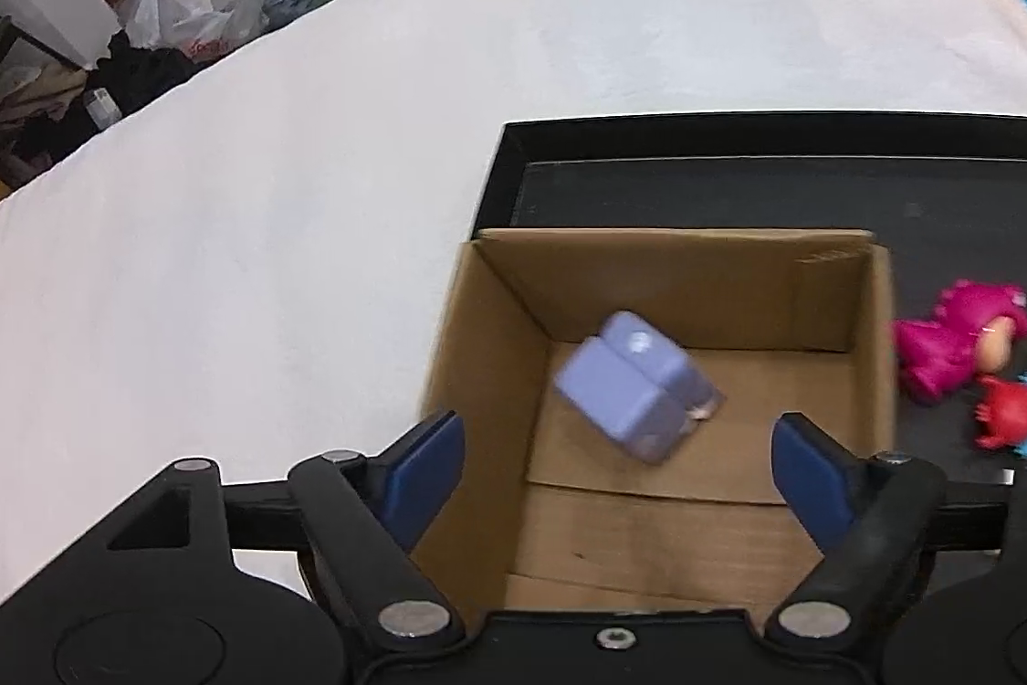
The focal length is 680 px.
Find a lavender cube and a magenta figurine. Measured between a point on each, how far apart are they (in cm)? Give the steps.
Lavender cube: at (630, 408), depth ≈ 25.9 cm
Magenta figurine: at (979, 318), depth ≈ 26.6 cm
Offset across the image ≈ 15.6 cm
Depth offset = 26.6 - 25.9 = 0.7 cm
Distance = sqrt(offset across the image^2 + depth offset^2) = sqrt(15.6^2 + 0.7^2) = 15.6 cm
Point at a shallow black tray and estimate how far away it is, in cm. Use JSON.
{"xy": [964, 198], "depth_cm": 32.5}
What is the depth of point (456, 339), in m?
0.248
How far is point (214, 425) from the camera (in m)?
0.363
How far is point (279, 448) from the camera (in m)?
0.346
